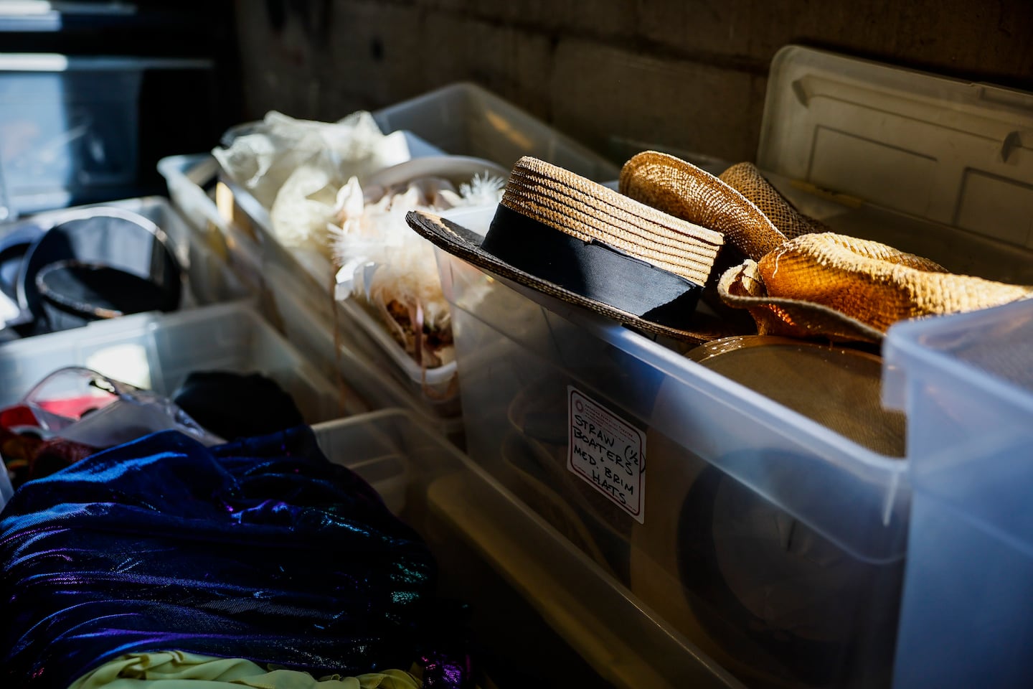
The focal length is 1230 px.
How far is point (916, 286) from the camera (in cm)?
90.7
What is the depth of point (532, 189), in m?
1.050
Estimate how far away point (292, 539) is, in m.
1.105
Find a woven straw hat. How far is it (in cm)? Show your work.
Position in the image: (589, 250)
Opposite edges: (409, 213), (704, 281)
Apparent span = √((704 - 409)² + (281 - 213)²) = 303 px
True span ≈ 25.5 cm
Distance = focal length · true span / apparent span = 1230 · 25.5 / 303 = 103.5 cm
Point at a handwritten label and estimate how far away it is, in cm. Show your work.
Position in the image: (607, 453)
Opposite edges: (568, 387), (643, 522)
Apparent span = √((643 - 568)² + (522 - 387)²) = 154 px
True span ≈ 13.2 cm
Distance = focal length · true span / apparent span = 1230 · 13.2 / 154 = 105.4 cm
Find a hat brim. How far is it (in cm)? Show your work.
Position in the image: (505, 270)
Opposite edges: (406, 220), (725, 335)
Apparent span = √((725 - 406)² + (335 - 220)²) = 339 px
True span ≈ 29.2 cm
Distance = focal length · true span / apparent span = 1230 · 29.2 / 339 = 105.9 cm
